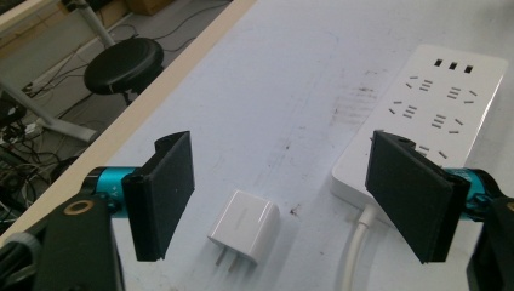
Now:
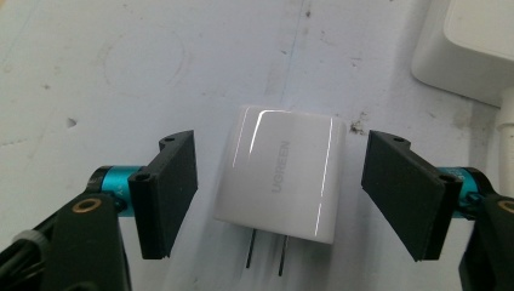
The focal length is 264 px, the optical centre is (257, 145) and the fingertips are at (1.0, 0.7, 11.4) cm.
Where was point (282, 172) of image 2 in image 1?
[240, 222]
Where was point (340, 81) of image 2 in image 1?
[292, 185]
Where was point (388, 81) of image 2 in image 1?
[317, 190]
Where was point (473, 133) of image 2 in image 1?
[353, 226]
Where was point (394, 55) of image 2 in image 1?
[325, 176]
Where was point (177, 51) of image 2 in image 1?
[217, 156]
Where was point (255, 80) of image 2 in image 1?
[250, 177]
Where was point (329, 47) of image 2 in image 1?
[292, 167]
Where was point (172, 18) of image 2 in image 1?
[220, 138]
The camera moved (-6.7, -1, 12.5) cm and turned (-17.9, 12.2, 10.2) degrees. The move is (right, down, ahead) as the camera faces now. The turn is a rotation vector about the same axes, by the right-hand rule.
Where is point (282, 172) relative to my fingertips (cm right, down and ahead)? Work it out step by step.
Match in image 1: (240, 222)
Lens distortion: small
Corrected for the turn = (240, 222) rotated by (17.9, -12.2, -10.2) degrees = (190, 145)
Parallax in x = 190 - 282 = -92 px
Pixels from centre = 190 - 257 = -67 px
Depth = (focal length * move right - pixels from centre * move ahead) / parallax = (264 * (-6.7) - (-67) * 12.5) / (-92) = (-1768.8 - (-837.5)) / (-92) = -931.3 / (-92) = 10.1 cm
Right of the camera = (x - centre x) * depth / focal length = (282 - 257) * 10.1 / 264 = 1.0 cm
Down from the camera = (y - centre y) * depth / focal length = (172 - 145) * 10.1 / 264 = 1.0 cm
Offset = (right, down, depth) - fingertips = (1.0, 1.0, 10.1) - (1.0, 0.7, 11.4) = (0.0, 0.3, -1.3) cm
Between the fingers? yes
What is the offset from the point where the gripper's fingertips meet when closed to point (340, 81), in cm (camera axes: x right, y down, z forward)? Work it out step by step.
Match in image 1: (292, 185)
Lens distortion: small
Corrected for the turn = (292, 185) rotated by (17.9, -12.2, -10.2) degrees = (234, 100)
Parallax in x = 234 - 340 = -106 px
Pixels from centre = 234 - 257 = -23 px
Depth = (focal length * move right - pixels from centre * move ahead) / parallax = (264 * (-6.7) - (-23) * 12.5) / (-106) = (-1768.8 - (-287.5)) / (-106) = -1481.3 / (-106) = 14.0 cm
Right of the camera = (x - centre x) * depth / focal length = (340 - 257) * 14.0 / 264 = 4.4 cm
Down from the camera = (y - centre y) * depth / focal length = (81 - 145) * 14.0 / 264 = -3.4 cm
Offset = (right, down, depth) - fingertips = (4.4, -3.4, 14.0) - (1.0, 0.7, 11.4) = (3.4, -4.1, 2.6) cm
Between the fingers? no
